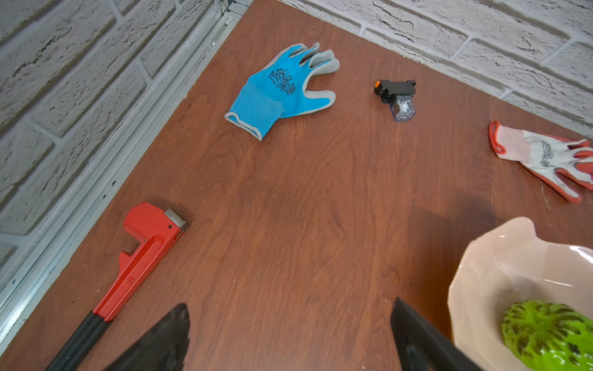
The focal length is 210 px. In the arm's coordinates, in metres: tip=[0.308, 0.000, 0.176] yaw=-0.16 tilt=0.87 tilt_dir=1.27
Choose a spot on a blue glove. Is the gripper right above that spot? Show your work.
Blue glove: pixel (275, 97)
Going straight down, the gripper lands at: (269, 291)
Error right in the image ≈ -0.004 m
Error up in the image ≈ 0.262 m
Image right, in the arm's axes = (cos(yaw), sin(yaw)) = (cos(-0.16), sin(-0.16)) = (0.987, -0.159)
Image up, in the arm's axes = (-sin(yaw), cos(yaw)) = (0.159, 0.987)
Move = error right * image right + error up * image up = -0.004 * (0.987, -0.159) + 0.262 * (0.159, 0.987) = (0.038, 0.259) m
Target = tip + move = (0.308, 0.000) + (0.038, 0.259) = (0.346, 0.259) m
Length of the move = sqrt(0.038^2 + 0.259^2) = 0.262 m
Lined up (within 0.02 m)? 0.262 >= 0.02, so no
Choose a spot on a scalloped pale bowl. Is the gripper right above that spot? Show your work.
Scalloped pale bowl: pixel (513, 267)
Going straight down, the gripper lands at: (269, 291)
Error right in the image ≈ 0.335 m
Error up in the image ≈ 0.026 m
Image right, in the arm's axes = (cos(yaw), sin(yaw)) = (cos(-0.16), sin(-0.16)) = (0.987, -0.159)
Image up, in the arm's axes = (-sin(yaw), cos(yaw)) = (0.159, 0.987)
Move = error right * image right + error up * image up = 0.335 * (0.987, -0.159) + 0.026 * (0.159, 0.987) = (0.335, -0.028) m
Target = tip + move = (0.308, 0.000) + (0.335, -0.028) = (0.643, -0.028) m
Length of the move = sqrt(0.335^2 + (-0.028)^2) = 0.336 m
Lined up (within 0.02 m)? 0.336 >= 0.02, so no
